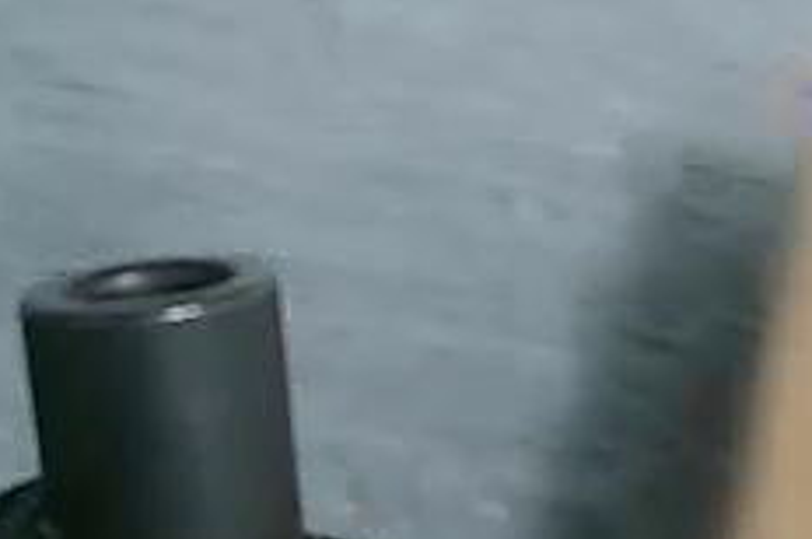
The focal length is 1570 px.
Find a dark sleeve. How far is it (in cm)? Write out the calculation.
Location: (159, 425)
Endpoints: (54, 537), (298, 510)
Span in pixels = √((298 − 54)² + (537 − 510)²) = 245 px
Actual span ≈ 1.7 cm
Depth = focal length × actual span ÷ span in pixels = 1570 × 1.7 ÷ 245 = 10.9 cm
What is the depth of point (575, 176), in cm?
32.5
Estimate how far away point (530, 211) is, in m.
0.315
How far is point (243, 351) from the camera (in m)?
0.107
